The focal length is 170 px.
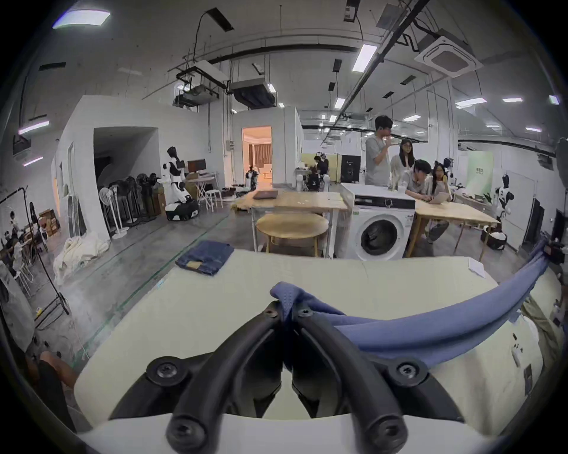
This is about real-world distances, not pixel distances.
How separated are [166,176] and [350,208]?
10.986 feet

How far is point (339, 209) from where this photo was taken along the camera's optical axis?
1.24 meters

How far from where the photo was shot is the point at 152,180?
3.03m

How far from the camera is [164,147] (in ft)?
11.39

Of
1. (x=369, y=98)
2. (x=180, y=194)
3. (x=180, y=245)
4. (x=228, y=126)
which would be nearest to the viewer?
(x=180, y=245)

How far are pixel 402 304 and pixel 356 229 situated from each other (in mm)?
820

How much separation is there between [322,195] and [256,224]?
73.6 centimetres

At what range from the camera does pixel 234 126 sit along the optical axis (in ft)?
17.78

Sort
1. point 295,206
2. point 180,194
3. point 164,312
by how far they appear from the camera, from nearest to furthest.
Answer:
point 164,312 < point 295,206 < point 180,194

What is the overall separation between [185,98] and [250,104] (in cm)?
215.1

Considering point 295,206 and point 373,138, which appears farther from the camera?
point 373,138

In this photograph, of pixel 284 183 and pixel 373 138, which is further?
pixel 284 183

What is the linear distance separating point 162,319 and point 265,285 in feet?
1.47

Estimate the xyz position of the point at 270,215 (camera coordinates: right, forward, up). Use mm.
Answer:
(-170, 2034, 148)

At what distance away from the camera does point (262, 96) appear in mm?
4116

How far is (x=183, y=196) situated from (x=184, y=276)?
9.676 feet

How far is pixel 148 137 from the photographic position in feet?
10.44

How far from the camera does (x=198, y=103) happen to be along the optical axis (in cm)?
420.4

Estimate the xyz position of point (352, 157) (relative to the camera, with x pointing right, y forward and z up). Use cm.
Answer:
(308.3, 683.8, 320.0)

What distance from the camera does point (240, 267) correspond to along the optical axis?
802 millimetres

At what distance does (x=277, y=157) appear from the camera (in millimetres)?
5735

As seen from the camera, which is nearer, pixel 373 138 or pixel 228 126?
pixel 373 138

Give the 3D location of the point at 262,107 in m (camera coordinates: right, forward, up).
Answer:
(-0.771, 4.983, 4.287)
